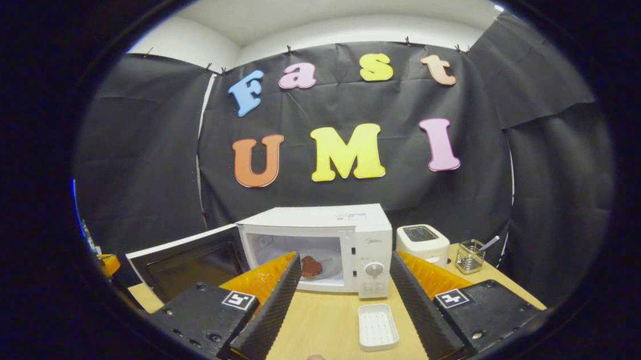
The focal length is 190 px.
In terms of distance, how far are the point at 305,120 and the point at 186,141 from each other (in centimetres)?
73.6

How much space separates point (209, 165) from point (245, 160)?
0.940 feet

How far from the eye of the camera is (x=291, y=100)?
3.109 feet

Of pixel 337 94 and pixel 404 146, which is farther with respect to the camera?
pixel 337 94

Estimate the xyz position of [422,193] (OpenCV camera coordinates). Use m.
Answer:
(0.483, 0.073, 0.765)

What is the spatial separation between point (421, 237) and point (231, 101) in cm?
132.8

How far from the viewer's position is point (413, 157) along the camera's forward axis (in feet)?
2.575

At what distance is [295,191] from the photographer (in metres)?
0.920

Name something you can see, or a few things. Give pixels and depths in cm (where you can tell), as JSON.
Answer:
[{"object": "food", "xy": [312, 265], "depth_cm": 55.7}, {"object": "small white tray", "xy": [377, 326]}]

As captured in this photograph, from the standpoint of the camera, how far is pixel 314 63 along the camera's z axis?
94.0 cm

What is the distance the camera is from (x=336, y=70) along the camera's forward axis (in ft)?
2.971

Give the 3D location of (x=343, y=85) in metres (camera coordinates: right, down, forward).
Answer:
(0.118, -0.610, 0.897)

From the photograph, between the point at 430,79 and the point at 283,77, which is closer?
the point at 430,79

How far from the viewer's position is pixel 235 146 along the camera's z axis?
986 mm

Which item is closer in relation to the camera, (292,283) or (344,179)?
(292,283)

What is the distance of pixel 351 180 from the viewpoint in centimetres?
86.5

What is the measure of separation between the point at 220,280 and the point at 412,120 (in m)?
1.080

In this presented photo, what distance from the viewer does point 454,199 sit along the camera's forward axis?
0.711 metres
